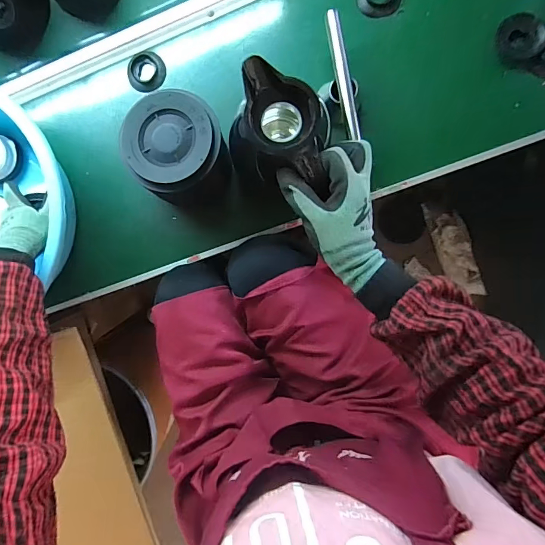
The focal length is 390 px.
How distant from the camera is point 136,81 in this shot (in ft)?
1.843

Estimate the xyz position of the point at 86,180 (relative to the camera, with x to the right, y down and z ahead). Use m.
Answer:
(-0.299, -0.148, 0.574)

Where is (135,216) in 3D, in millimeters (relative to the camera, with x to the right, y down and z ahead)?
(-224, -92, 596)

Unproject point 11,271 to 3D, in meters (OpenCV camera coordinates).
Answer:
(-0.287, -0.002, 0.387)

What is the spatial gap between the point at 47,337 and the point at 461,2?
703 millimetres

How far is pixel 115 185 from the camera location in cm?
58.4

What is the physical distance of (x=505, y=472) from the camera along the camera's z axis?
350 mm

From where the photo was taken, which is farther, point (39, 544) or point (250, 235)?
point (250, 235)

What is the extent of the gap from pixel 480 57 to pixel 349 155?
0.328 m

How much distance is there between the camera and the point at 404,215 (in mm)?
1336

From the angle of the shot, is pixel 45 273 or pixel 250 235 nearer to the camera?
pixel 45 273

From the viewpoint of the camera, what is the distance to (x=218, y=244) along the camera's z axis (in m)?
0.592

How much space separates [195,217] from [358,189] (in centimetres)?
27.8

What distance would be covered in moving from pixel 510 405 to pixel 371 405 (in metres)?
0.202

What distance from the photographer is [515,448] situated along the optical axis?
35.0 cm

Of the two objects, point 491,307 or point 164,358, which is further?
point 491,307

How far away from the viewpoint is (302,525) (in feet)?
0.811

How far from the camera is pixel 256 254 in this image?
550 mm

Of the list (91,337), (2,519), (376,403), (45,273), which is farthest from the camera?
(91,337)

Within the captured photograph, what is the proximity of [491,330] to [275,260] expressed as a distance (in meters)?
0.259

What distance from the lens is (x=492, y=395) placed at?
36.2 centimetres

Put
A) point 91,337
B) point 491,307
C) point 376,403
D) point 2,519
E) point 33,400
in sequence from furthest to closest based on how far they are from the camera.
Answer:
point 491,307 > point 91,337 > point 376,403 > point 33,400 > point 2,519

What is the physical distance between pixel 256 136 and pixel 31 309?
1.021 ft
